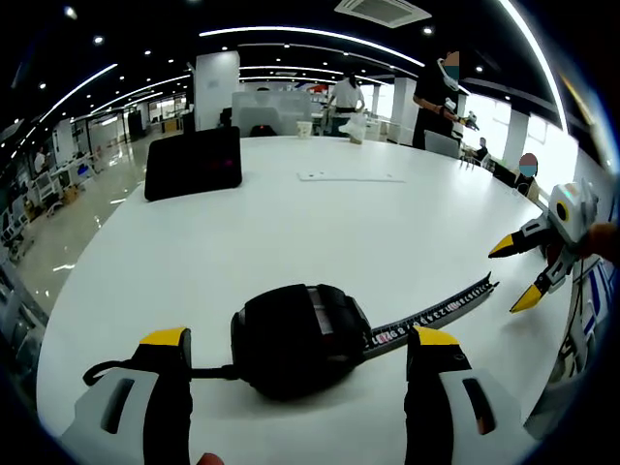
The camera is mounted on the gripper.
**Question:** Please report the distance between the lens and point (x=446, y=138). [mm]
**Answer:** 1155 millimeters

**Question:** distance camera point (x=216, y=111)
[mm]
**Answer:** 3803 millimeters

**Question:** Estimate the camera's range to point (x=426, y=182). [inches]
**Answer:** 21.6 inches

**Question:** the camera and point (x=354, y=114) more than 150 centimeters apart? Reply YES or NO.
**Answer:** NO

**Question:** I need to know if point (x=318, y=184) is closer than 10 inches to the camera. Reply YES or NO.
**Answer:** NO

